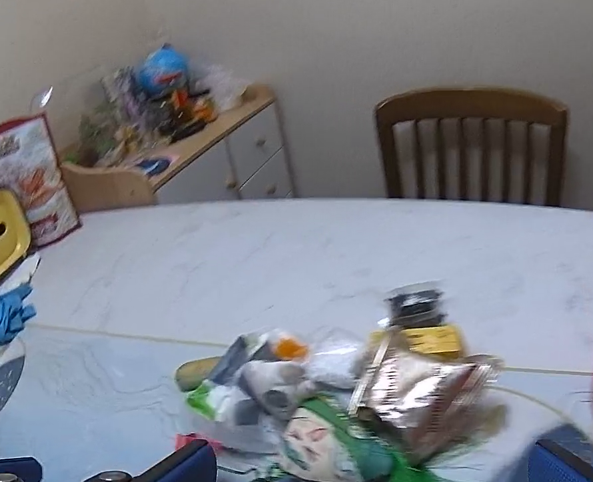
How far apart, point to point, are the low wooden sideboard at column 218, row 155 and the surface at column 433, row 379? (in cm) Reply in plain English.
Answer: It's about 84.8cm.
The surface at column 389, row 189 is less than 180cm from camera, true? True or false?
Answer: True
I'd like the distance from the camera to the low wooden sideboard at column 218, row 155. (in cm) Reply in plain English.
Answer: About 107.1cm.
How far is the surface at column 161, row 336 to the surface at column 389, row 189? (in cm) Reply in plain English.
Answer: 83.5cm or so.
how far is the surface at column 392, row 83 from the surface at column 128, row 4 in real life
(in cm) Reply in plain English.
Answer: Around 75.9cm.
Camera-wise, the surface at column 392, row 83 or the surface at column 526, row 227, which is closer? Reply in plain English.
Answer: The surface at column 526, row 227 is closer to the camera.
The surface at column 128, row 4 is how far from the camera? (in cm) Reply in plain English.
Answer: That's 123.4cm.
